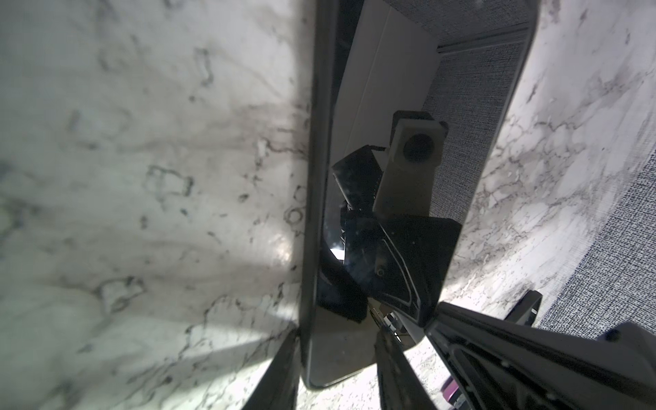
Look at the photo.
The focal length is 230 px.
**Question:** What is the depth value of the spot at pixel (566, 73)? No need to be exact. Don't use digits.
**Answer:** five inches

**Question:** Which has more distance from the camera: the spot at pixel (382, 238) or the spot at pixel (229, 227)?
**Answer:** the spot at pixel (382, 238)

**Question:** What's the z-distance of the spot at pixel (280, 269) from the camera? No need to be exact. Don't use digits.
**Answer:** three inches

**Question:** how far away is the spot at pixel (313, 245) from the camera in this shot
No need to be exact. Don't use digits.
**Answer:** three inches

